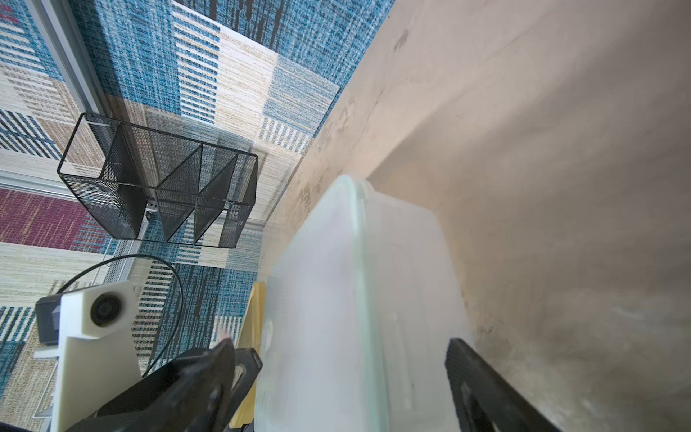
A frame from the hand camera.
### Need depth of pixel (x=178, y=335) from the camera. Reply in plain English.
Looking through the camera, pixel (x=178, y=335) is about 719 mm away.

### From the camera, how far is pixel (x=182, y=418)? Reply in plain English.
Seen from the camera, pixel (x=182, y=418) lies at a depth of 65 mm.

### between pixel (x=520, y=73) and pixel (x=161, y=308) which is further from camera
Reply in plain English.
In terms of distance to the camera, between pixel (x=520, y=73) and pixel (x=161, y=308) the larger belongs to pixel (x=161, y=308).

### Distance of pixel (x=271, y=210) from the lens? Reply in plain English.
The camera's distance to pixel (x=271, y=210) comes out to 812 mm.

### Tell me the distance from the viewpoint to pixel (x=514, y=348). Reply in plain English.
Pixel (x=514, y=348) is at a depth of 113 mm.

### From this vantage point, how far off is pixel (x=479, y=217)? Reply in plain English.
Pixel (x=479, y=217) sits 140 mm from the camera.

